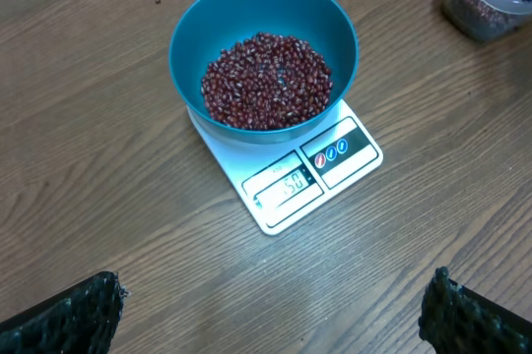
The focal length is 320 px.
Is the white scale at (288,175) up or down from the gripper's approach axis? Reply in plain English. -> To aim directly at the white scale at (288,175), the end effector must shift, in its own frame, down.
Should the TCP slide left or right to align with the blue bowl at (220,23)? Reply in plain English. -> Aligning the TCP with the blue bowl at (220,23) requires a shift to the left.
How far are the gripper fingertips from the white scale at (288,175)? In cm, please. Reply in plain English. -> The Euclidean distance from the gripper fingertips to the white scale at (288,175) is 24.0 cm.
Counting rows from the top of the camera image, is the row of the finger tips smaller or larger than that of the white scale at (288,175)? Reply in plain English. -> The row number is larger for the finger tips.
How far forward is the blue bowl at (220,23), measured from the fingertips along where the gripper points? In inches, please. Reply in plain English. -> The remaining forward travel before the fingers are even with the blue bowl at (220,23) is 11.7 in.
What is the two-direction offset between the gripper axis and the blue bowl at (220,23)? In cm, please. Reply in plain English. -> To line the gripper up with the blue bowl at (220,23) in its own frame, it should move 5.9 cm left and 7.1 cm up.
